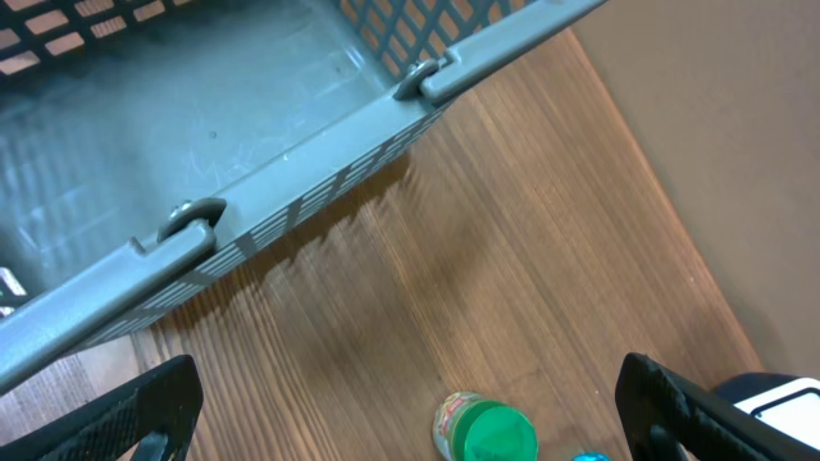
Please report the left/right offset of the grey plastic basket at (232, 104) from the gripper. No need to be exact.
169 mm to the left
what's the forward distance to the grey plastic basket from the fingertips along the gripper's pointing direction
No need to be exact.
About 332 mm
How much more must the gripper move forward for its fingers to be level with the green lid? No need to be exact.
About 155 mm
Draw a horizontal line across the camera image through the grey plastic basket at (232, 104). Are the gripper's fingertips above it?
No
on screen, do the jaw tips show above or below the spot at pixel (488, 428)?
Above
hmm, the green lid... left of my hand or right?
Right
